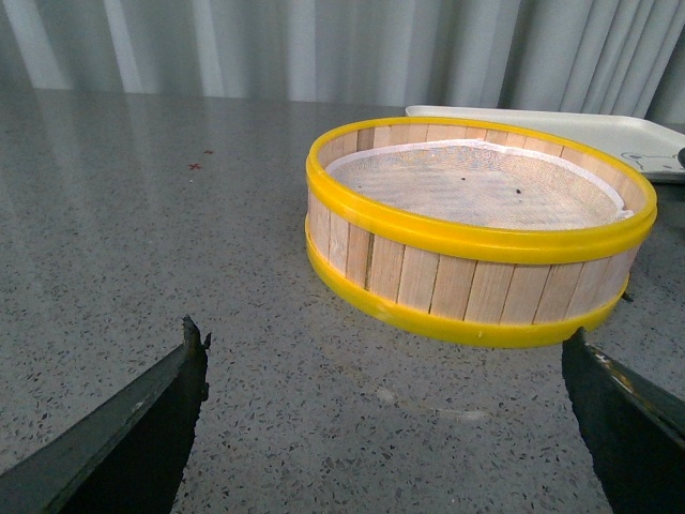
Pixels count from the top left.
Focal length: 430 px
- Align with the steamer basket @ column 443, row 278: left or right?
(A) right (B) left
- A
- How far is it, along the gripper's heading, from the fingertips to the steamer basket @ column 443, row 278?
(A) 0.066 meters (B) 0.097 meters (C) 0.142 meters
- B
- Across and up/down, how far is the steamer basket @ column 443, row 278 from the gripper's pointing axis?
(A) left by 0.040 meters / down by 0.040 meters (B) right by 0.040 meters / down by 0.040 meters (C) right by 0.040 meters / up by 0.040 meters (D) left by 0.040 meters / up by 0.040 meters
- B
